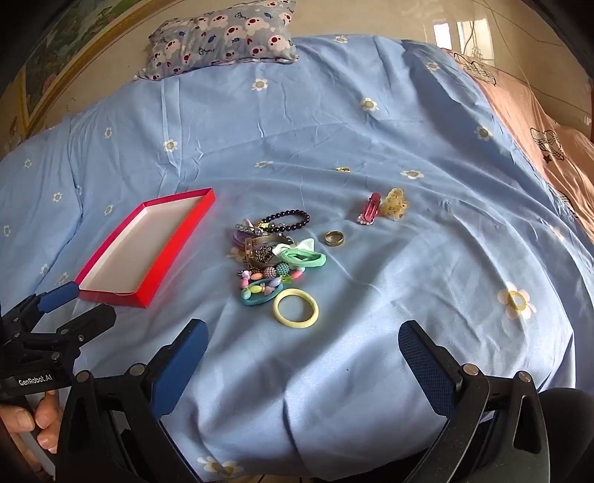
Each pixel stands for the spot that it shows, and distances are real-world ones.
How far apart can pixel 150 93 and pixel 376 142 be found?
28.84 inches

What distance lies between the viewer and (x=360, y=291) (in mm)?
196

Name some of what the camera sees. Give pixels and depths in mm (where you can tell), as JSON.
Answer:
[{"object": "small gold ring", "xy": [343, 169]}, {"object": "patterned pillow", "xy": [226, 33]}, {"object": "dark bead bracelet", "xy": [293, 216]}, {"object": "yellow hair tie", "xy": [296, 308]}, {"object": "orange quilt", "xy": [538, 123]}, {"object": "pink clip", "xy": [370, 207], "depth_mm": 302}]

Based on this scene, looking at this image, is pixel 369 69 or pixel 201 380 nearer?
pixel 201 380

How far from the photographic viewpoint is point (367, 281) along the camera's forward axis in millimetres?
204

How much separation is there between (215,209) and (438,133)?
1.914 ft

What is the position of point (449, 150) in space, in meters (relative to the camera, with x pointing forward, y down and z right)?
(0.445, -0.262, 0.372)

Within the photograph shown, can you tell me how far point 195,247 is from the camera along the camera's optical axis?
319 millimetres

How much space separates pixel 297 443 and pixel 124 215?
70.6 cm

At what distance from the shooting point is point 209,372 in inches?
6.09

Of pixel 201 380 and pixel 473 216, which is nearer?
pixel 201 380

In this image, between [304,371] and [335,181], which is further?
[335,181]

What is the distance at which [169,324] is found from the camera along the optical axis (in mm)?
202

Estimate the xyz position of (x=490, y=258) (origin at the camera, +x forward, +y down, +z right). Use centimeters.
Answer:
(19.2, 0.4, 21.3)

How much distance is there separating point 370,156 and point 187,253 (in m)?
0.424

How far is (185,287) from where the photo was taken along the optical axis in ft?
0.813

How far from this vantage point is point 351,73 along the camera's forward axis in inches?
19.76

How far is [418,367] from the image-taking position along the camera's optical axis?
8.2cm
